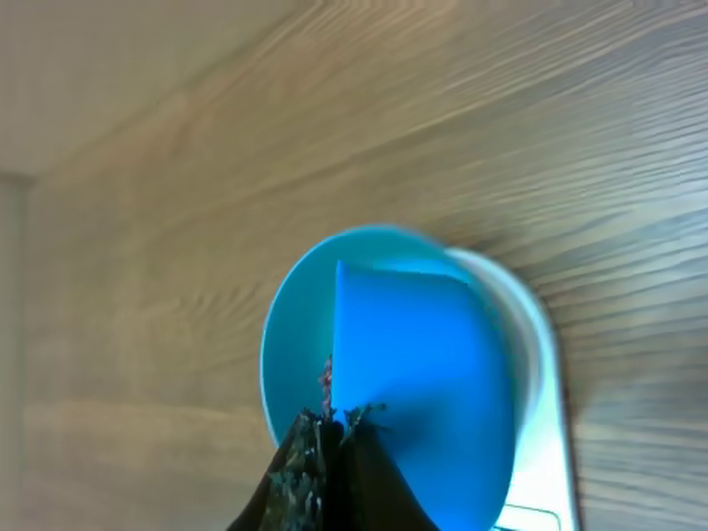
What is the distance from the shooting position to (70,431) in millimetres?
678

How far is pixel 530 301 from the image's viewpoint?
291 millimetres

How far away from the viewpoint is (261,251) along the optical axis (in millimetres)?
459

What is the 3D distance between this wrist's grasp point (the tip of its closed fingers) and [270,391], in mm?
222

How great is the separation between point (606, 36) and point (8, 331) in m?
0.926

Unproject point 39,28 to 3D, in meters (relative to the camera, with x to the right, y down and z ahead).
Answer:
(-0.299, -0.225, 0.444)

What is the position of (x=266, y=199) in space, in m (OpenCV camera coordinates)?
(-0.085, -0.063, 0.460)

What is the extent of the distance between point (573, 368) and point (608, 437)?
0.139 feet

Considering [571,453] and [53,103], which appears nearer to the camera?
[571,453]

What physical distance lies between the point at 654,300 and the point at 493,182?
0.121m

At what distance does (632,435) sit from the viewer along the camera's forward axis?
0.889 ft

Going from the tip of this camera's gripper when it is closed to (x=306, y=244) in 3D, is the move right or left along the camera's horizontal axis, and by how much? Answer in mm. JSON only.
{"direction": "left", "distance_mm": 41}

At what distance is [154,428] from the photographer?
55.0 centimetres

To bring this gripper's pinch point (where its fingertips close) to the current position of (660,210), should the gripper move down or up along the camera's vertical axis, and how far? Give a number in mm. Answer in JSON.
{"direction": "up", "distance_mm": 65}

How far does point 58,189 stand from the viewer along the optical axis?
751 mm

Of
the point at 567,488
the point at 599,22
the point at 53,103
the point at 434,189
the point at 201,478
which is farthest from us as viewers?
the point at 53,103

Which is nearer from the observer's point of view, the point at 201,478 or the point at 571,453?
the point at 571,453

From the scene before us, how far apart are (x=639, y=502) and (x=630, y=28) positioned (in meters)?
0.272

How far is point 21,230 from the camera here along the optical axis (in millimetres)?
809

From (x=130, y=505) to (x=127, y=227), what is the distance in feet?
1.122

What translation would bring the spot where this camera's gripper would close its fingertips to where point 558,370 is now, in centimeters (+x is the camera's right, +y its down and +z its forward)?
(12.1, 2.7, 18.7)

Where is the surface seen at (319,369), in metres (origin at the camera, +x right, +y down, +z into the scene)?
(-0.024, 0.072, 0.330)

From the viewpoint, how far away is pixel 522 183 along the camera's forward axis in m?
0.316

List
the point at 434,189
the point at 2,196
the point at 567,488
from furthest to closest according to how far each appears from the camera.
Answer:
the point at 2,196 → the point at 434,189 → the point at 567,488

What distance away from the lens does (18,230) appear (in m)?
0.805

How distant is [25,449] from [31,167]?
459mm

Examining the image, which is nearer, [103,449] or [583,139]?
[583,139]
